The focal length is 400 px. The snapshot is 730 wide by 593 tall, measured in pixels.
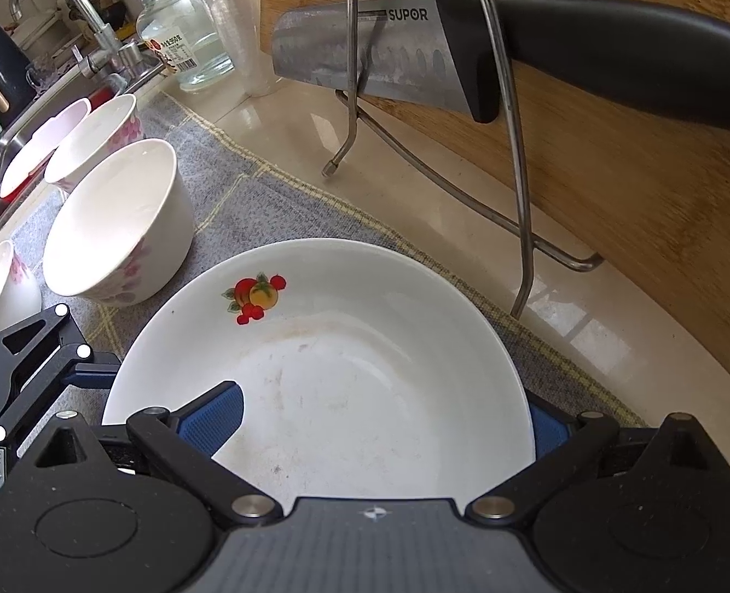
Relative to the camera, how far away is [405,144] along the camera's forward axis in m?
0.227

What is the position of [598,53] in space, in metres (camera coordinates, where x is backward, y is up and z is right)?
(-0.074, 0.058, 0.055)

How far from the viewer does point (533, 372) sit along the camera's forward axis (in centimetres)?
15.2

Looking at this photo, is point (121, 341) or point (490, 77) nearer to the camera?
point (490, 77)

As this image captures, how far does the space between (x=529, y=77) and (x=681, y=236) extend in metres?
0.063

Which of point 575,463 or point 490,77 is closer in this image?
point 575,463

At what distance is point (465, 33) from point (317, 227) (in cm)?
13.0

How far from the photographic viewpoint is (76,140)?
0.291 m

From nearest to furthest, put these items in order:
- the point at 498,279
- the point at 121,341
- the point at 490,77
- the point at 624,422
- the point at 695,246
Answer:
the point at 695,246, the point at 490,77, the point at 624,422, the point at 498,279, the point at 121,341

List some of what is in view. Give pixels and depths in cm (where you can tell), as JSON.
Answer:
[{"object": "plate", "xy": [334, 356], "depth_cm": 16.3}, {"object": "knife", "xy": [475, 46], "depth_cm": 10.4}, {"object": "faucet", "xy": [84, 1], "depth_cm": 40.9}, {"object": "glass jar", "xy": [181, 39]}]

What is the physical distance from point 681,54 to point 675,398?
0.132 meters

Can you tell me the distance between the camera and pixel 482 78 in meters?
0.110

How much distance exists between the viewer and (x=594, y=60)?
7.7 cm

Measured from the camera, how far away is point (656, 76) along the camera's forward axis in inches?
2.57

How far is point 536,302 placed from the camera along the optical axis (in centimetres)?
16.5

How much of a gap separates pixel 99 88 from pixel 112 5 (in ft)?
1.273

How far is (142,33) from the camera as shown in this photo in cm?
30.1

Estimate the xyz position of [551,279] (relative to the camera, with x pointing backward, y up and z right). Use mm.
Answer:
(-169, 7, 82)
